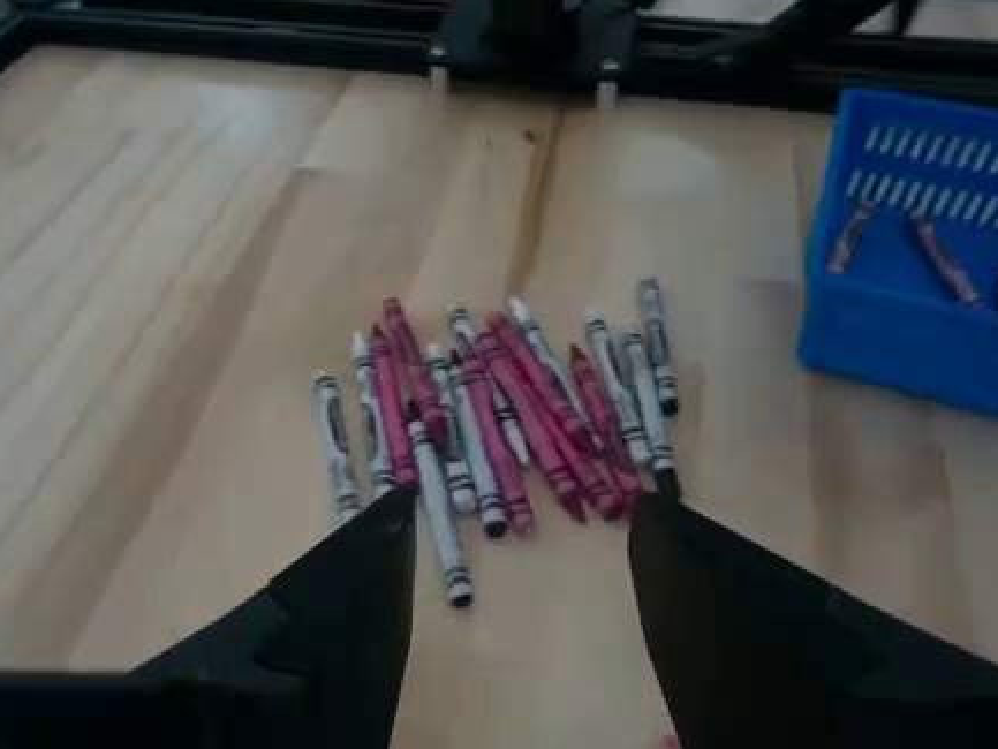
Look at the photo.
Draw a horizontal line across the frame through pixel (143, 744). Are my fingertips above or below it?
above

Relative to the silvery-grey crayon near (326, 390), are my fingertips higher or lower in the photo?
lower

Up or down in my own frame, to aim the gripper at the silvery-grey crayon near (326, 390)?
down

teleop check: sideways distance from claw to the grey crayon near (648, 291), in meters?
0.075 to the right

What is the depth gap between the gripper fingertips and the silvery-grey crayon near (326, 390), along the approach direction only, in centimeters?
19.9

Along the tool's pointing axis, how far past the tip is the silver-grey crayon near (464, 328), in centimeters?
22.5

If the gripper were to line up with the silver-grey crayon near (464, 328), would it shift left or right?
left

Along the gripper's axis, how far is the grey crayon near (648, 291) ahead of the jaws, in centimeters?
24.4

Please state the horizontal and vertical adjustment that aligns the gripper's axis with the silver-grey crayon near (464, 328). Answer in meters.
0.010 to the left / 0.028 down

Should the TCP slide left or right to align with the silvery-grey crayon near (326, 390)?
left

